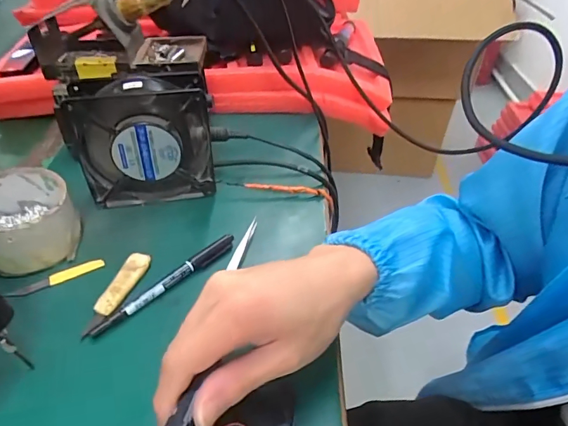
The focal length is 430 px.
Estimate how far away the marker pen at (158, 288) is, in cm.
35.5
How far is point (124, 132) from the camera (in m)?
0.389
